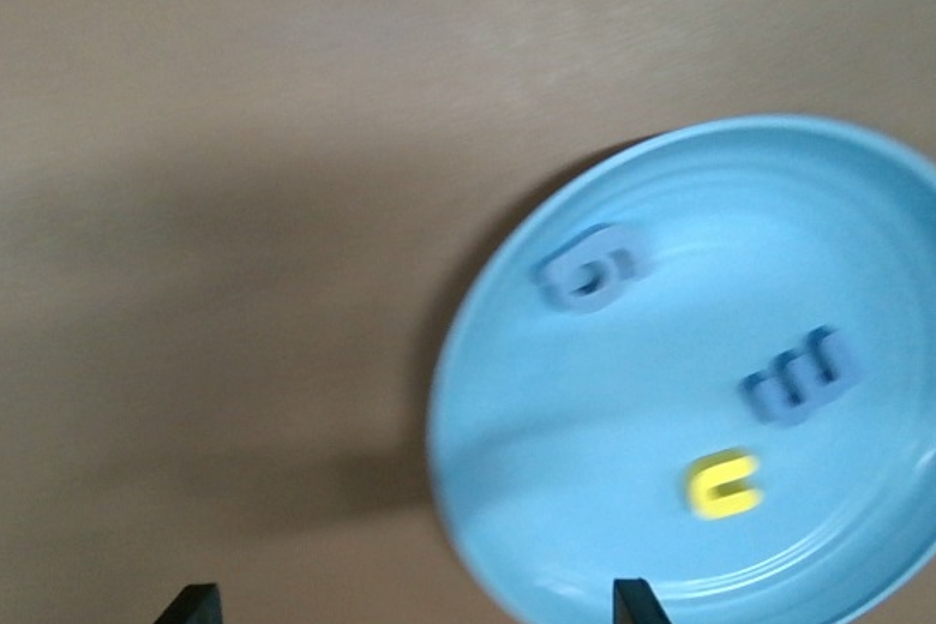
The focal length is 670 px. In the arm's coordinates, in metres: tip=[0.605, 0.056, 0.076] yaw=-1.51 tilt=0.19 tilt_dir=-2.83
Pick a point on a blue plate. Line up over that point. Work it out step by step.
Blue plate: at (720, 381)
Going straight down, the gripper lands at: (419, 449)
Offset right in the image ≈ 0.108 m
Offset up in the image ≈ 0.023 m
Image right, in the arm's axes = (cos(yaw), sin(yaw)) = (cos(-1.51), sin(-1.51)) = (0.061, -0.998)
Image up, in the arm's axes = (-sin(yaw), cos(yaw)) = (0.998, 0.061)
Move = offset right × image right + offset up × image up = 0.108 × (0.061, -0.998) + 0.023 × (0.998, 0.061) = (0.030, -0.106) m
Goal = tip + move = (0.605, 0.056) + (0.030, -0.106) = (0.635, -0.050) m
Distance to move = √(0.030² + (-0.106)²) = 0.110 m
Already lined up (within 0.02 m)? 0.110 ≥ 0.02, so no
